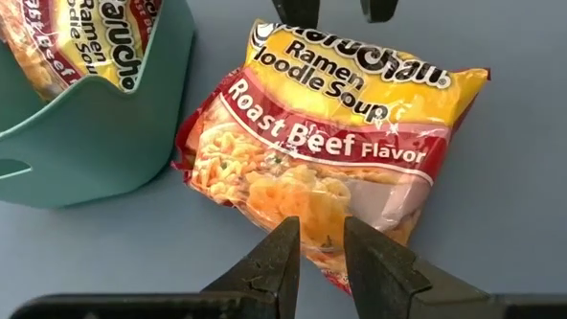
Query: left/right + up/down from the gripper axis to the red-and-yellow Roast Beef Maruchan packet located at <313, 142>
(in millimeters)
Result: 2 left, then 26 up
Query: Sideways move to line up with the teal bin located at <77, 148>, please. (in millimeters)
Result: 114 left
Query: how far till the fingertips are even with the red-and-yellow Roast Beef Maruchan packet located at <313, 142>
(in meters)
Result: 0.023
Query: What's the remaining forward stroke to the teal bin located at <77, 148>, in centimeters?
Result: 4.6
